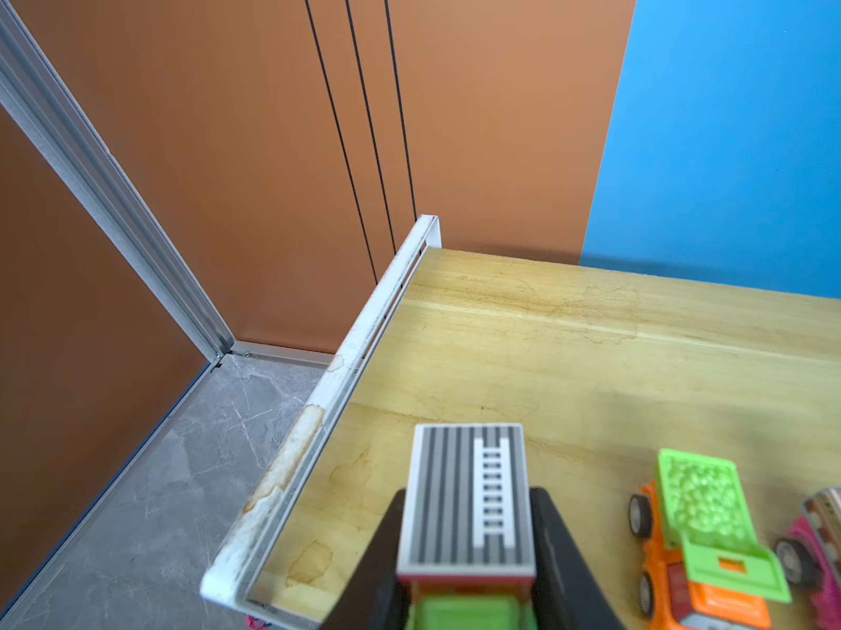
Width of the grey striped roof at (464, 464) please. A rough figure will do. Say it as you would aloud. One inch.
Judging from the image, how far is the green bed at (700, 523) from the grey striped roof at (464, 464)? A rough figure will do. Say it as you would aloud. Three inches.
